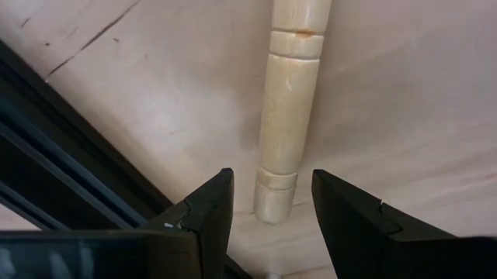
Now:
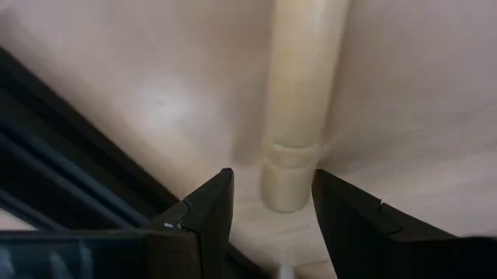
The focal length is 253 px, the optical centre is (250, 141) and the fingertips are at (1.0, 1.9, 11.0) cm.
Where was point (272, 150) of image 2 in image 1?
[264, 173]
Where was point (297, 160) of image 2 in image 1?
[285, 182]
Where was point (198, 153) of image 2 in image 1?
[200, 171]
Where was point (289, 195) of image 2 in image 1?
[277, 210]
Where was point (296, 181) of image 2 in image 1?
[282, 199]
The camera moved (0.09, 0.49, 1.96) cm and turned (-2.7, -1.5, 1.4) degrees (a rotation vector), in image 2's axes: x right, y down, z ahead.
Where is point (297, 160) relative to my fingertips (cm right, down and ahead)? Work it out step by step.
Same point in image 1: (285, 182)
Lens distortion: small
With the camera's turn undone = (285, 182) rotated by (2.7, 1.5, -1.4) degrees = (292, 169)
Disparity in y = 169 − 160 = 9 px, too small to triangulate
Depth ≈ 10.1 cm
Right of the camera = (x − centre x) × depth ÷ focal length = (297 − 250) × 10.1 ÷ 253 = 1.9 cm
Down from the camera = (y − centre y) × depth ÷ focal length = (160 − 141) × 10.1 ÷ 253 = 0.8 cm
From the fingertips = (right, down, depth) − fingertips = (1.9, 0.8, 10.1) − (1.0, 1.9, 11.0) = (0.9, -1.1, -0.9) cm
Would the fingertips close on that exact spot? maybe
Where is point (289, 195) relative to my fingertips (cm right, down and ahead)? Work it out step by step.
Same point in image 1: (277, 210)
Lens distortion: small
With the camera's turn undone = (277, 210) rotated by (2.7, 1.5, -1.4) degrees = (285, 197)
Disparity in x = 285 − 289 = -4 px, too small to triangulate
Depth ≈ 11.4 cm
Right of the camera = (x − centre x) × depth ÷ focal length = (289 − 250) × 11.4 ÷ 253 = 1.8 cm
Down from the camera = (y − centre y) × depth ÷ focal length = (195 − 141) × 11.4 ÷ 253 = 2.4 cm
From the fingertips = (right, down, depth) − fingertips = (1.8, 2.4, 11.4) − (1.0, 1.9, 11.0) = (0.8, 0.5, 0.4) cm
Would the fingertips close on that exact spot? yes
